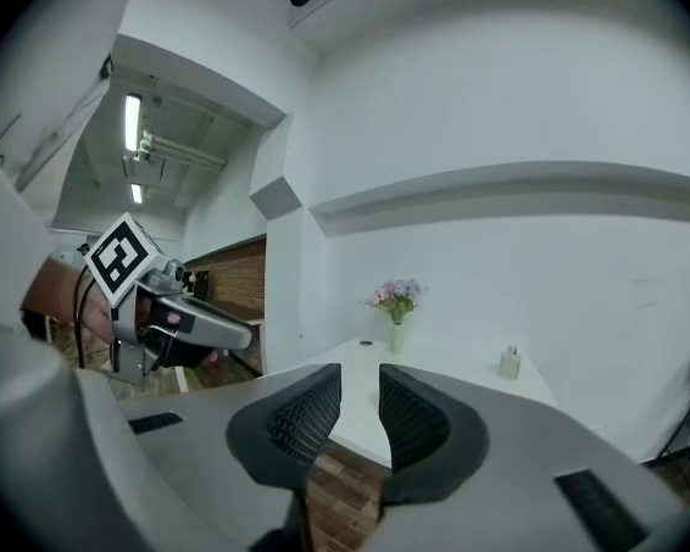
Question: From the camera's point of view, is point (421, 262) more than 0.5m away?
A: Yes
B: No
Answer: A

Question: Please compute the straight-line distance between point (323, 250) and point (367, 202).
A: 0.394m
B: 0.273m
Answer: A

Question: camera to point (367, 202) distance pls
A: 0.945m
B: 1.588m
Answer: A

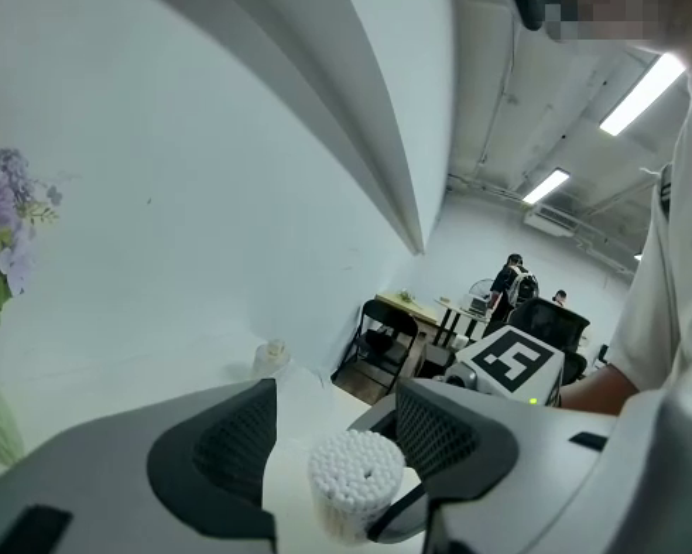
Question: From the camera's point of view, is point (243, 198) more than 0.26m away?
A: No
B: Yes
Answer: B

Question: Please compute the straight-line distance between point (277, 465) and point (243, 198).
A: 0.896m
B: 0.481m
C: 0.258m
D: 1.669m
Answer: B

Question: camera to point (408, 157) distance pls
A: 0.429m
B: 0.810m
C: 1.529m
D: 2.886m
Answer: B

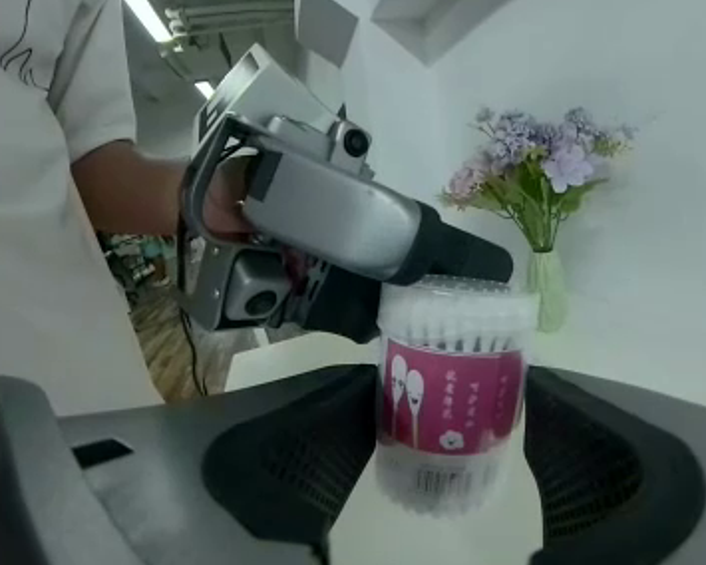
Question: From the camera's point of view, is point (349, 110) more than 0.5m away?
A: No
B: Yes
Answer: B

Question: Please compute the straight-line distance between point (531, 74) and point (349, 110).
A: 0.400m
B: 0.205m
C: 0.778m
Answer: C

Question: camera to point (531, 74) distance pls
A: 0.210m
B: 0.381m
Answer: B

